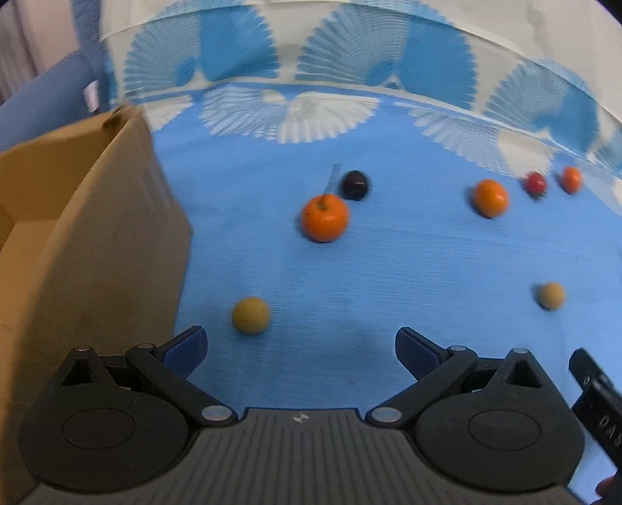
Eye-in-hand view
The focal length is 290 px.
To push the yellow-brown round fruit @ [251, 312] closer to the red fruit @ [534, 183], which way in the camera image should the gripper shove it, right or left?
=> right
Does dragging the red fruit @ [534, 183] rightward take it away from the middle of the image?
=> yes
